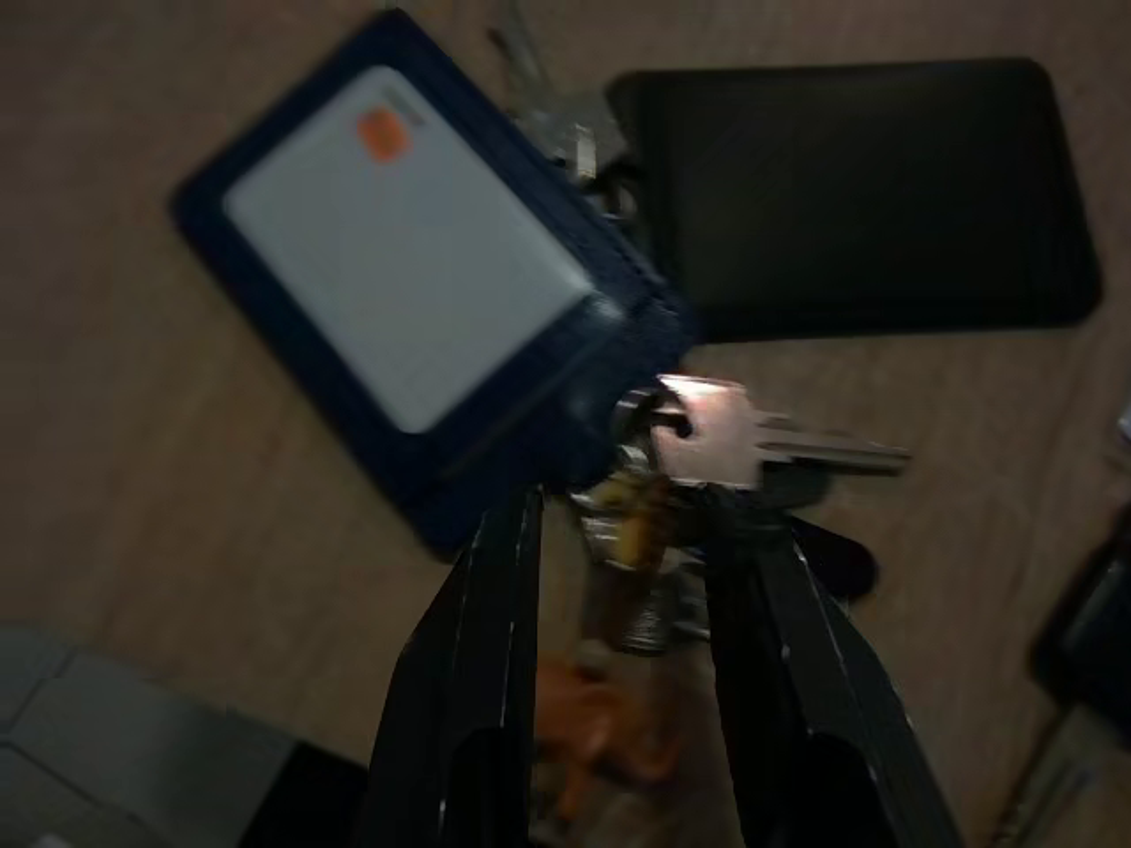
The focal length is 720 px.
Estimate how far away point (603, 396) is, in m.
0.15
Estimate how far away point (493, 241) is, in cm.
15.1
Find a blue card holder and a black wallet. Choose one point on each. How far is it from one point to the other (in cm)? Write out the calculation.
Blue card holder: pixel (414, 285), depth ≈ 15.1 cm
Black wallet: pixel (850, 193), depth ≈ 16.2 cm
Difference across the image ≈ 9.9 cm
Depth difference = 16.2 - 15.1 = 1.1 cm
Total distance = sqrt(difference across the image^2 + depth difference^2) = sqrt(9.9^2 + 1.1^2) = 10.0 cm
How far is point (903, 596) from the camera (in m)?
0.15
